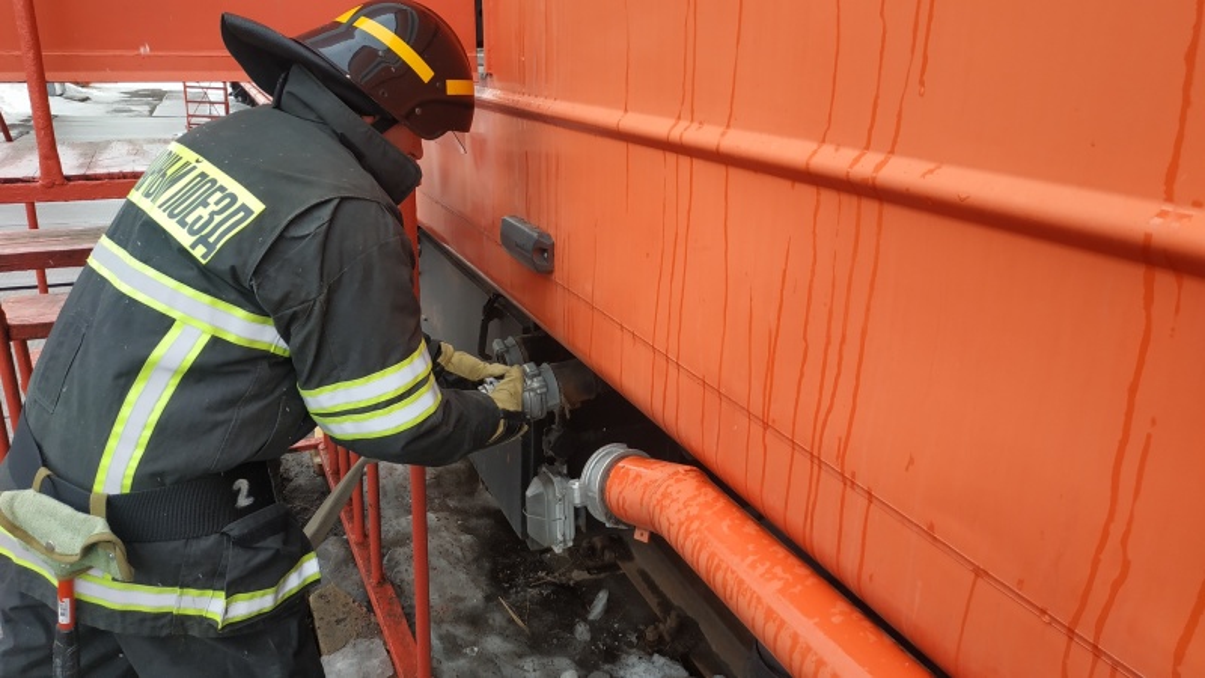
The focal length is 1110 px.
the yellow helmet stripe at 392,44 aperture needed - 0.02 m.
the white reflective band at 184,300 span across - 0.04 m.
depth at the yellow helmet stripe at 392,44 - 1.49 m.
farther one between the tan work glove at 509,404 and the white reflective band at 184,300 - The tan work glove.
